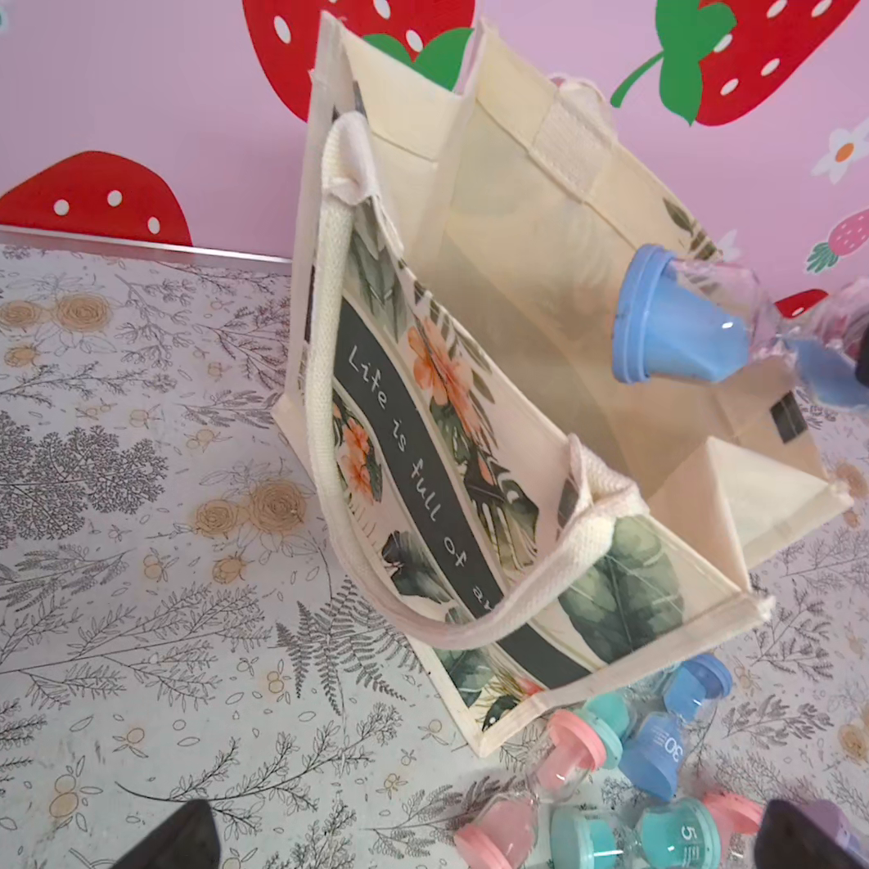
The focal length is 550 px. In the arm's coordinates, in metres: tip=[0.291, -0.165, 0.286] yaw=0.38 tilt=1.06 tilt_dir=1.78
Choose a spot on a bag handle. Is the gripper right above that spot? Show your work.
Bag handle: pixel (609, 499)
Going straight down, the gripper lands at: (362, 863)
Error right in the picture: about 0.048 m
Error up in the picture: about 0.090 m
Picture right, in the arm's axes = (cos(yaw), sin(yaw)) = (cos(0.38), sin(0.38)) = (0.929, 0.371)
Picture up, in the arm's axes = (-sin(yaw), cos(yaw)) = (-0.371, 0.929)
Move = error right * picture right + error up * picture up = 0.048 * (0.929, 0.371) + 0.090 * (-0.371, 0.929) = (0.011, 0.101) m
Target = tip + move = (0.291, -0.165) + (0.011, 0.101) = (0.302, -0.064) m
Length of the move = sqrt(0.011^2 + 0.101^2) = 0.102 m
Lined up (within 0.02 m)? 0.102 >= 0.02, so no
